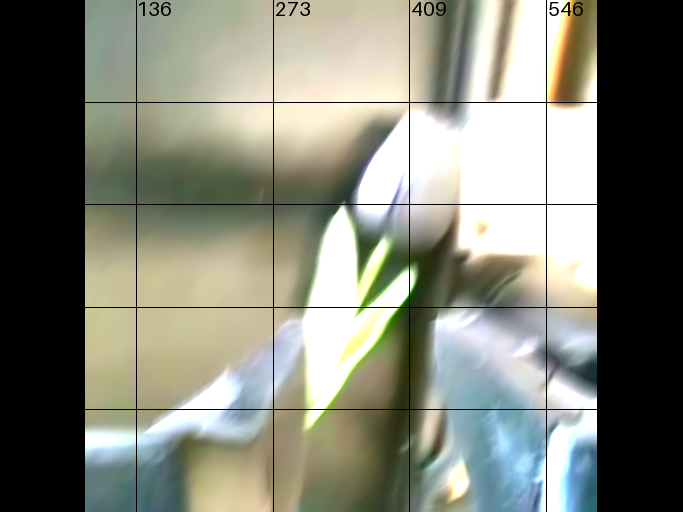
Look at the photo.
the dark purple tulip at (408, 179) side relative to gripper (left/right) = right
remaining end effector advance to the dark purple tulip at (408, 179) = 2.4 inches
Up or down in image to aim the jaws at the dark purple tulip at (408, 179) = up
